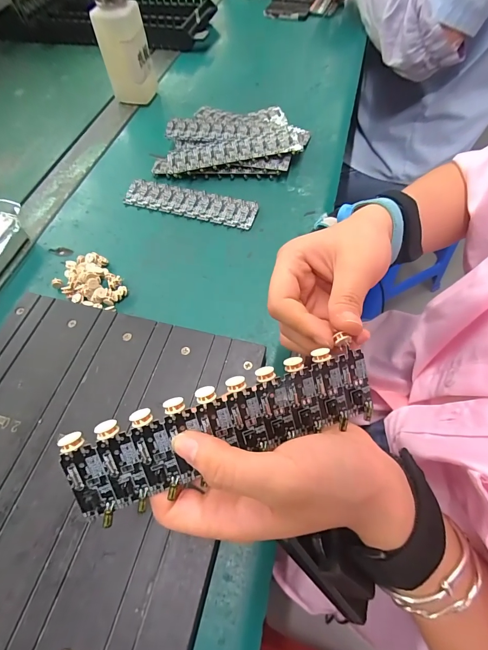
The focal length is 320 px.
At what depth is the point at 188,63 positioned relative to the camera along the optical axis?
0.540 m

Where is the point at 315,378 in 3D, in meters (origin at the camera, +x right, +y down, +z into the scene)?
(0.038, 0.029, 0.171)

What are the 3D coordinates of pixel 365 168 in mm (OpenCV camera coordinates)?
(267, -344, 705)

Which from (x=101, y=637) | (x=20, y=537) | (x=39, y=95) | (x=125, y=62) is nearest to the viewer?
(x=101, y=637)

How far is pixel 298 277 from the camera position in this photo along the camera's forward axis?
198 mm

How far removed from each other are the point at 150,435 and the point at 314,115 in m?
0.495

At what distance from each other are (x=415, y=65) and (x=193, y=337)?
0.571 metres

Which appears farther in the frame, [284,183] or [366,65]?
[366,65]

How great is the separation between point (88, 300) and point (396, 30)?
617 millimetres

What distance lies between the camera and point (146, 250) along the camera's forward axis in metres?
0.340

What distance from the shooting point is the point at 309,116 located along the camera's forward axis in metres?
0.458

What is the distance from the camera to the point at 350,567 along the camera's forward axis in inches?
6.58

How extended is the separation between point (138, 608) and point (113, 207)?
363 millimetres

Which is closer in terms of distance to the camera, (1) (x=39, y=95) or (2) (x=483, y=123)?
(1) (x=39, y=95)

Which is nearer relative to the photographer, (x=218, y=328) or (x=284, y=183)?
(x=218, y=328)

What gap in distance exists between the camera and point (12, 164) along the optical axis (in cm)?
42.0

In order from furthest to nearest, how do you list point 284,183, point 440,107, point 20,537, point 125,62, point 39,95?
point 440,107
point 39,95
point 125,62
point 284,183
point 20,537

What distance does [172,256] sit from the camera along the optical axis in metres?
0.336

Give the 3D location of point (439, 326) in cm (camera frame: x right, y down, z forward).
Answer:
(15.8, 0.1, 26.0)

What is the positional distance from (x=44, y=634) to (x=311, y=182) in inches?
17.32

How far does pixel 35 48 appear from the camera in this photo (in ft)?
1.929

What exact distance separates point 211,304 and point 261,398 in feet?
0.516

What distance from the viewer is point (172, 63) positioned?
21.23 inches
